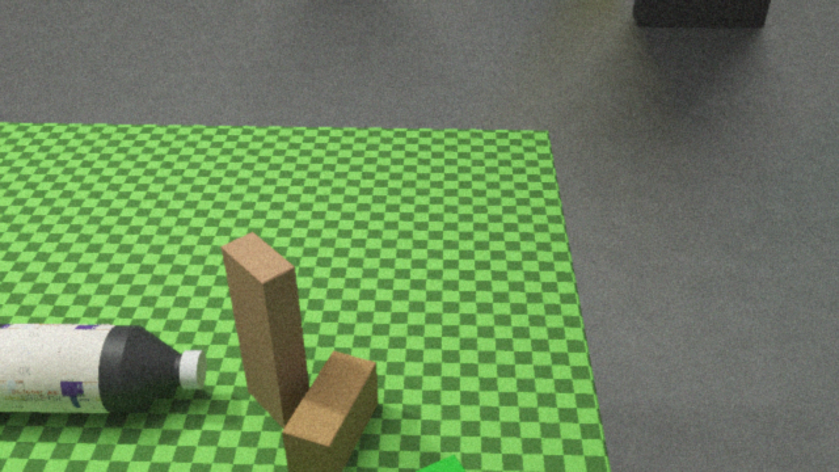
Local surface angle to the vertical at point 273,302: 1°
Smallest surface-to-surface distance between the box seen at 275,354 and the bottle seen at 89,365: 3.1 cm
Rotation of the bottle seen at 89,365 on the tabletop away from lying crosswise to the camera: 1°
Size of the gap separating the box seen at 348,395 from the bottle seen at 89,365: 9.0 cm
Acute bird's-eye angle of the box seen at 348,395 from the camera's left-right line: 70°
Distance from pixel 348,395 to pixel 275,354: 6.3 cm
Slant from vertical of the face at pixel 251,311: 0°
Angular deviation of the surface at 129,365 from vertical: 42°
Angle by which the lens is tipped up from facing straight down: 53°
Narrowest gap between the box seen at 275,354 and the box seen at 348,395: 0.8 cm
